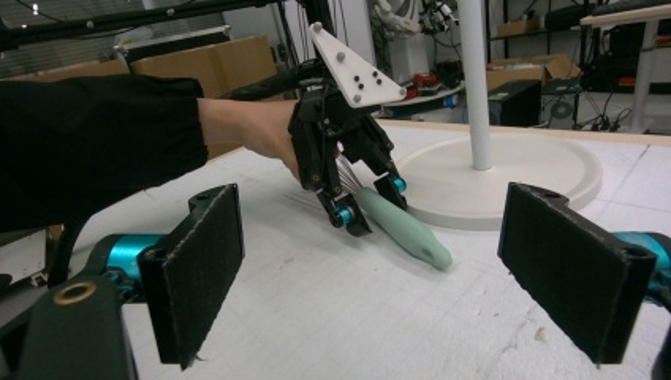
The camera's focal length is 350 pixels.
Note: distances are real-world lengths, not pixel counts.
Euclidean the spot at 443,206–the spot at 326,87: 14.9 cm
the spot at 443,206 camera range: 31.4 cm
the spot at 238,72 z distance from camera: 209.9 cm
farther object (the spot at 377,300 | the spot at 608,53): The spot at 608,53
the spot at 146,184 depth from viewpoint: 34.1 cm
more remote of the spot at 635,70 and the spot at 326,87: The spot at 635,70
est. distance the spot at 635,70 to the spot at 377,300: 271.5 cm
